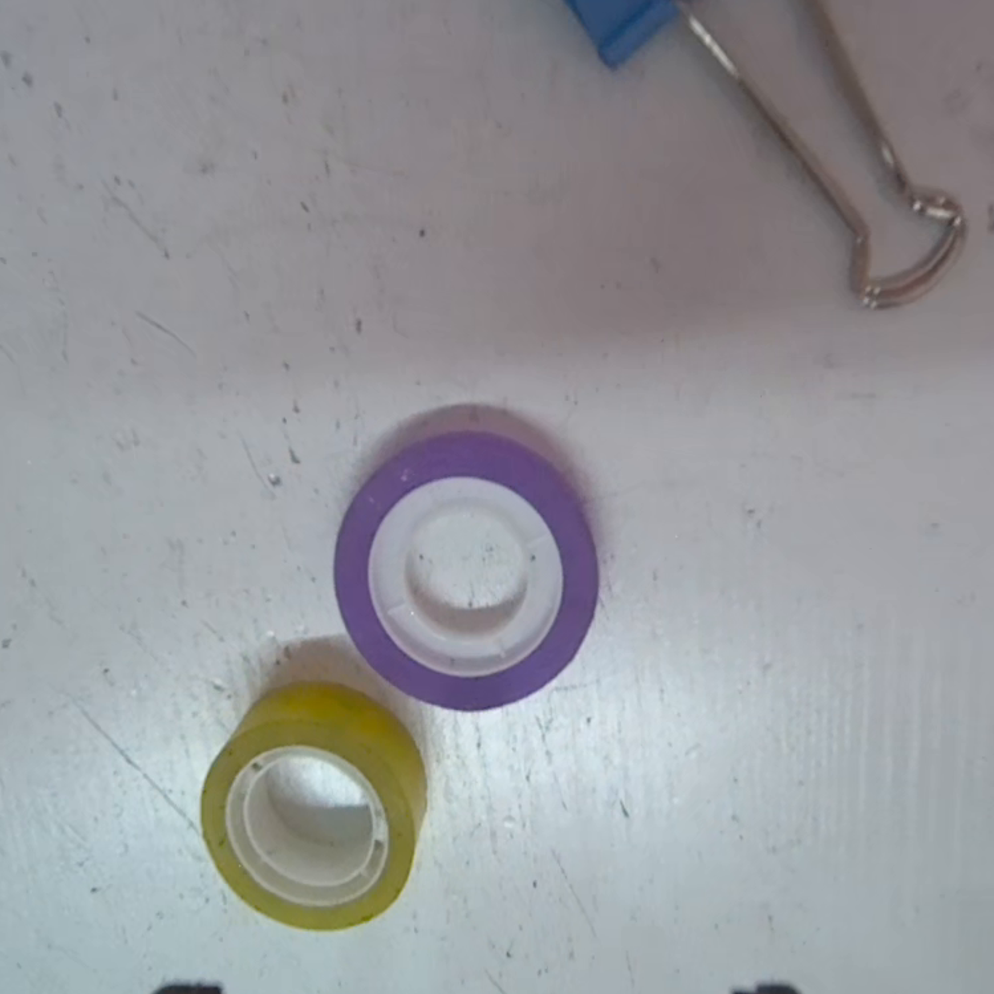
Question: To pick up the yellow tape roll at 319,790, how wide is it across? [cm] Reply in plain English.
Answer: The yellow tape roll at 319,790 is roughly 4.5 centimeters across.

Question: How wide is the purple roll at 470,657, for grasping purposes? [cm] Reply in plain English.
Answer: A grasp on the purple roll at 470,657 requires a jaw opening of about 5.5 centimeters.

Question: Estimate the camera's range to the purple roll at 470,657. [cm] Reply in plain English.
Answer: The distance from the camera to the purple roll at 470,657 is 19.4 centimeters.

Question: How far is the yellow tape roll at 319,790 from where the picture was taken? [cm] Reply in plain English.
Answer: The range from the camera to the yellow tape roll at 319,790 is 20.8 centimeters.

